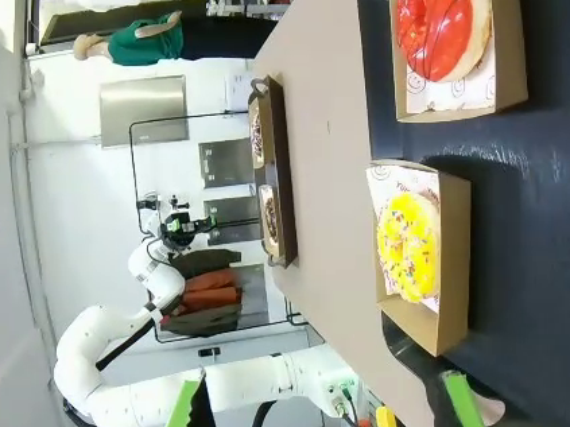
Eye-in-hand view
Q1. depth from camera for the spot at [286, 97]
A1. ~0.910 m

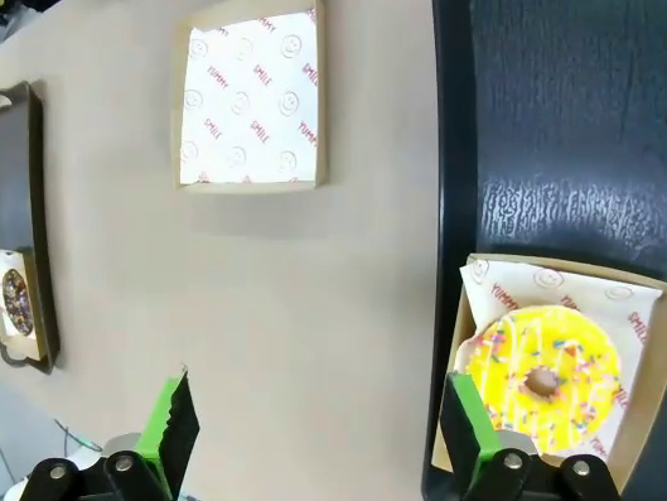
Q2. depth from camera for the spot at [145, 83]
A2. ~0.391 m

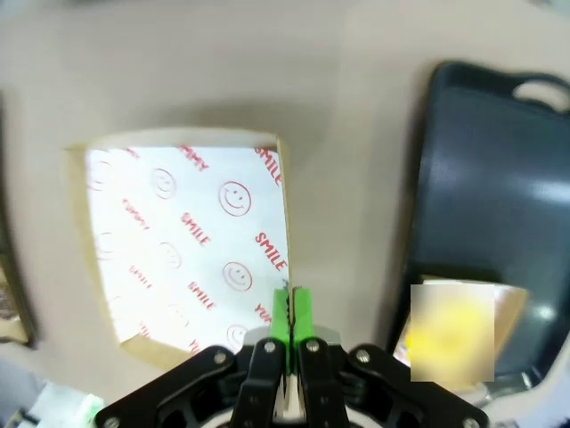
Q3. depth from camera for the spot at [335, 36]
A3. ~0.247 m

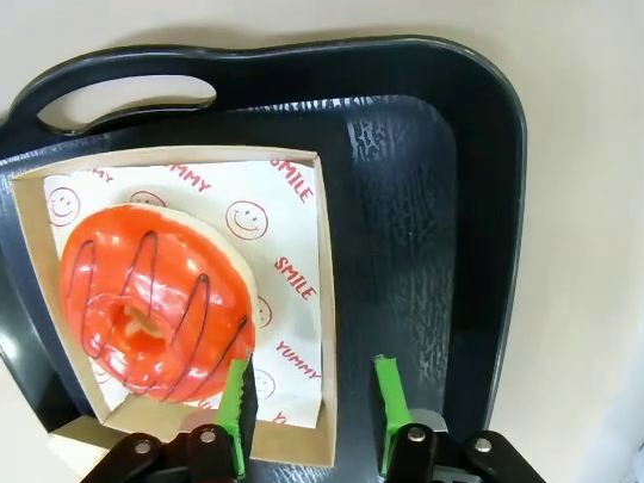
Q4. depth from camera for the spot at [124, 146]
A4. ~0.169 m

